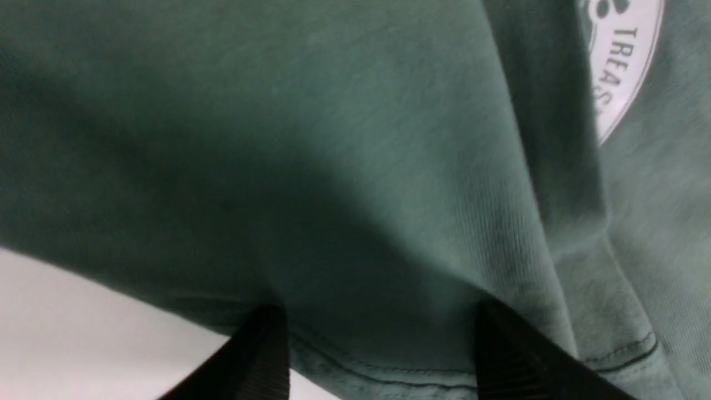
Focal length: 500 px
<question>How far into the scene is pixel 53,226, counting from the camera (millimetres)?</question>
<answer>Pixel 53,226 sits about 102 millimetres away.</answer>
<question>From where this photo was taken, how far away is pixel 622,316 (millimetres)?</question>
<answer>Its depth is about 146 millimetres.</answer>
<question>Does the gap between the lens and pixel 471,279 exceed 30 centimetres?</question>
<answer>Nope.</answer>
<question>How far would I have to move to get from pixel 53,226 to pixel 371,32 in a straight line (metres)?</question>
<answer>I get 0.074 metres.</answer>
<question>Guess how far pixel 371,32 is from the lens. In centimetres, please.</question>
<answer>Roughly 9.9 centimetres from the viewpoint.</answer>
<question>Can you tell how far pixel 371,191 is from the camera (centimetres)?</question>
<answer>Around 10.8 centimetres.</answer>
